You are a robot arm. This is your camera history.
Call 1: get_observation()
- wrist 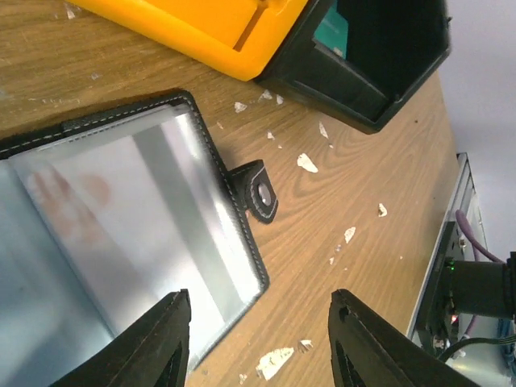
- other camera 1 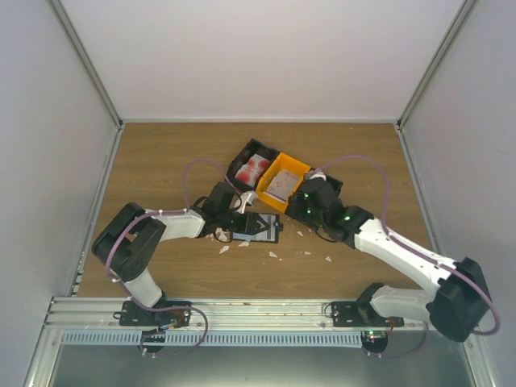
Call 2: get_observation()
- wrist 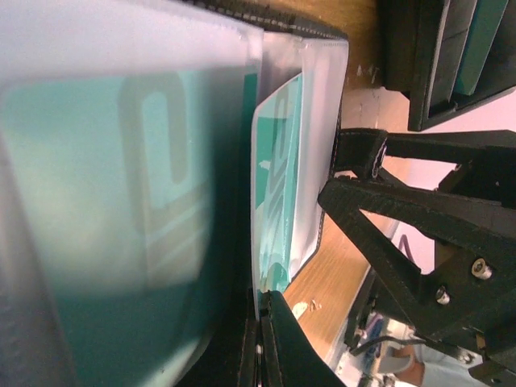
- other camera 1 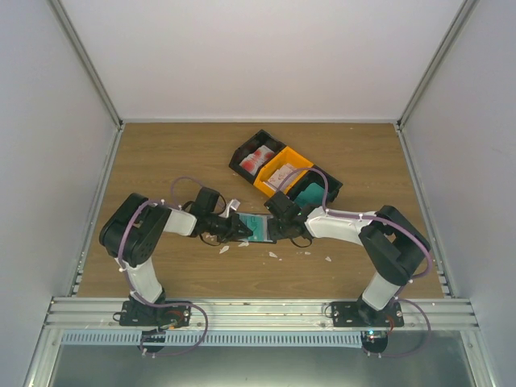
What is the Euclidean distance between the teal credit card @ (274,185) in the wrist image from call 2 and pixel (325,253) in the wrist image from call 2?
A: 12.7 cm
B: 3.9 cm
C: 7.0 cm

A

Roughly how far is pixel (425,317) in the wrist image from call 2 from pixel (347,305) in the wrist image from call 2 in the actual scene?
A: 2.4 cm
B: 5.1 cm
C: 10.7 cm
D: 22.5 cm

D

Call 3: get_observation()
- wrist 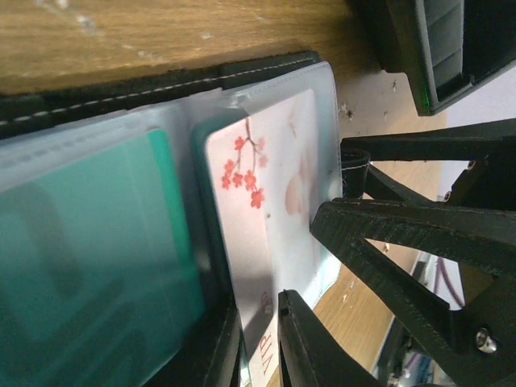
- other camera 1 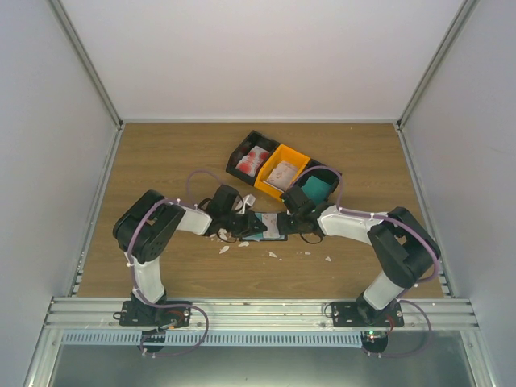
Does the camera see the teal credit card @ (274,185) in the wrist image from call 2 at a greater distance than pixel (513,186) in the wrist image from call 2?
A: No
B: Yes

A

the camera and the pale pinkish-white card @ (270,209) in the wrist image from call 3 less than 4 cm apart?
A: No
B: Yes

A

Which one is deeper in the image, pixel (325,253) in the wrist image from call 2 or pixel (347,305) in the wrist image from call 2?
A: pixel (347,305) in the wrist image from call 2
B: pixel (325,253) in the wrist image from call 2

A

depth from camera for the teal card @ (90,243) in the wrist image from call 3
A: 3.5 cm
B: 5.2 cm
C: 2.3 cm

B

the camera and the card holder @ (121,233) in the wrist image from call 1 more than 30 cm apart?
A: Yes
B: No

B

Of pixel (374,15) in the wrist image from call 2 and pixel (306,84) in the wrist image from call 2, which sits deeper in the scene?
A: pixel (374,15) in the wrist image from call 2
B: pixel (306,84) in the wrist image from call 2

A

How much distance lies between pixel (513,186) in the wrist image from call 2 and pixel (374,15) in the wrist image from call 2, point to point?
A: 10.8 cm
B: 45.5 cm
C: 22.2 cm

A

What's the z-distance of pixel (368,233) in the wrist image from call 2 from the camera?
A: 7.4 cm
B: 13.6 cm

B

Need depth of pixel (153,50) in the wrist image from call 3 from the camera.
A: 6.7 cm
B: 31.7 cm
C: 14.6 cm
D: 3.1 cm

A

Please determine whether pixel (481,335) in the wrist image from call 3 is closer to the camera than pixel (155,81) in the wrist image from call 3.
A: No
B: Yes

A

